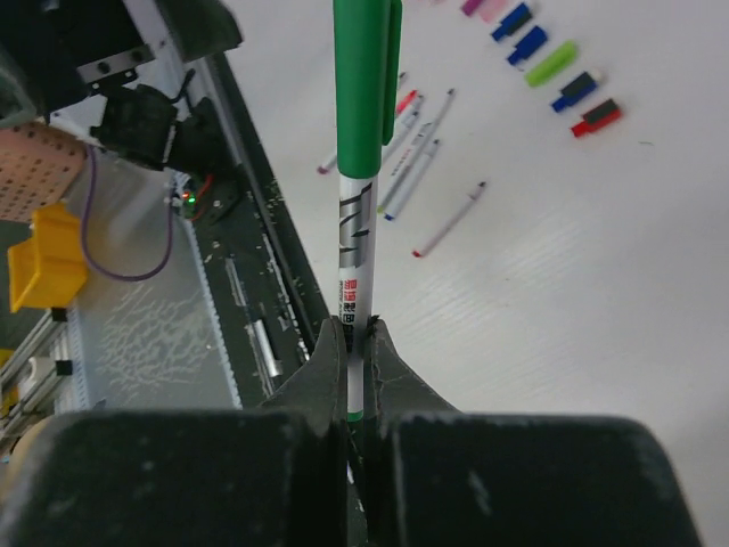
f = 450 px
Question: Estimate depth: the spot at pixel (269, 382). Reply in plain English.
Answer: It's roughly 49.0 cm from the lens.

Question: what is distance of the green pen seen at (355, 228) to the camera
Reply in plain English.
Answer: Somewhere near 11.4 cm.

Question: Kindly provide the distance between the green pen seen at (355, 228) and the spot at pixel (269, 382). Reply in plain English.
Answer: Around 41.0 cm.

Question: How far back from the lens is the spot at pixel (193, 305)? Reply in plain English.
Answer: Its depth is about 59.3 cm.

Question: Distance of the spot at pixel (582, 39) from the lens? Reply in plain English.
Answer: Close to 35.0 cm.

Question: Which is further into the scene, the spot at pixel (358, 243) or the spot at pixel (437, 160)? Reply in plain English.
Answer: The spot at pixel (437, 160), I'd say.

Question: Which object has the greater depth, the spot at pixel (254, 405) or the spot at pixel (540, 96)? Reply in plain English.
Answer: The farther one is the spot at pixel (254, 405).

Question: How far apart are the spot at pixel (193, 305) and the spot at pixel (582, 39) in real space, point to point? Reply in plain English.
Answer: It's about 52.3 cm.

